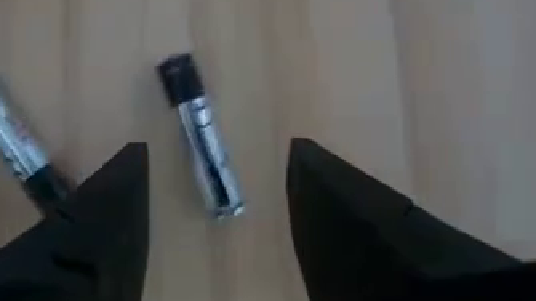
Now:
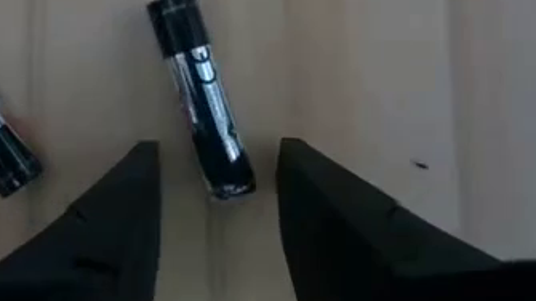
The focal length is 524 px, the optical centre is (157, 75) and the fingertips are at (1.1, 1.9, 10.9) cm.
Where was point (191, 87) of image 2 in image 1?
[192, 130]
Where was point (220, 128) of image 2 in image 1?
[215, 162]
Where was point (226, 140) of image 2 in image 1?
[221, 170]
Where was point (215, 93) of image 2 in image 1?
[210, 134]
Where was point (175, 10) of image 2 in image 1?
[178, 70]
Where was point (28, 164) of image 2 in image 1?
[65, 194]
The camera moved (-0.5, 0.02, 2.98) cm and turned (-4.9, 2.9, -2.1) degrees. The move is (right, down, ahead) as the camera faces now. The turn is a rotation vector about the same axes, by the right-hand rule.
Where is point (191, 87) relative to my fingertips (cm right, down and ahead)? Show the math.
Match in image 1: (192, 130)
Lens distortion: small
Corrected for the turn = (192, 130) rotated by (4.9, -2.9, 2.1) degrees = (164, 86)
Shift in x = 164 - 191 = -27 px
Pixels from centre = 164 - 157 = 7 px
Depth = (focal length · move right - pixels from centre · move ahead) / shift = (524 · (-0.5) - 7 · 2.98) / (-27) = (-262 - 20.86) / (-27) = -282.86 / (-27) = 10.5 cm
Right of the camera = (x - centre x) · depth / focal length = (191 - 157) · 10.5 / 524 = 0.7 cm
Down from the camera = (y - centre y) · depth / focal length = (87 - 75) · 10.5 / 524 = 0.2 cm
From the fingertips = (right, down, depth) - fingertips = (0.7, 0.2, 10.5) - (1.1, 1.9, 10.9) = (-0.4, -1.7, -0.4) cm
Would the fingertips close on that exact spot? maybe
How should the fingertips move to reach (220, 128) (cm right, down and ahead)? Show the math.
Match in image 1: (215, 162)
Lens distortion: small
Corrected for the turn = (215, 162) rotated by (4.9, -2.9, 2.1) degrees = (185, 118)
Shift in x = 185 - 220 = -35 px
Pixels from centre = 185 - 157 = 28 px
Depth = (focal length · move right - pixels from centre · move ahead) / shift = (524 · (-0.5) - 28 · 2.98) / (-35) = (-262 - 83.44) / (-35) = -345.44 / (-35) = 9.9 cm
Right of the camera = (x - centre x) · depth / focal length = (220 - 157) · 9.9 / 524 = 1.2 cm
Down from the camera = (y - centre y) · depth / focal length = (128 - 75) · 9.9 / 524 = 1.0 cm
From the fingertips = (right, down, depth) - fingertips = (1.2, 1.0, 9.9) - (1.1, 1.9, 10.9) = (0.1, -0.9, -1.0) cm
Would the fingertips close on that exact spot? maybe
